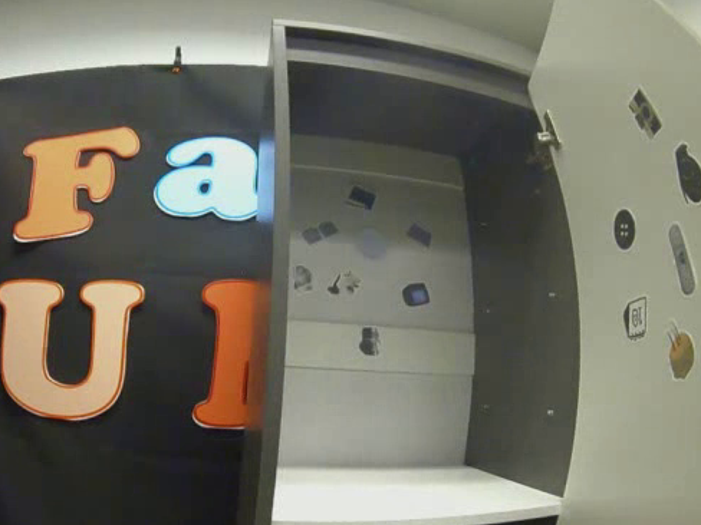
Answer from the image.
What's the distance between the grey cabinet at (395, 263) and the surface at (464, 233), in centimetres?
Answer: 15.5 cm
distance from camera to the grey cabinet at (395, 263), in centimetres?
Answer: 75.0 cm
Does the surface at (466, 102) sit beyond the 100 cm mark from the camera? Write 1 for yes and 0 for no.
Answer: 0
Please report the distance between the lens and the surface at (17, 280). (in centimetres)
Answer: 73.2 cm
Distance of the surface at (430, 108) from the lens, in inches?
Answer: 25.4 in
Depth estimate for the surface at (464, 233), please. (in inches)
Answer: 31.7 in
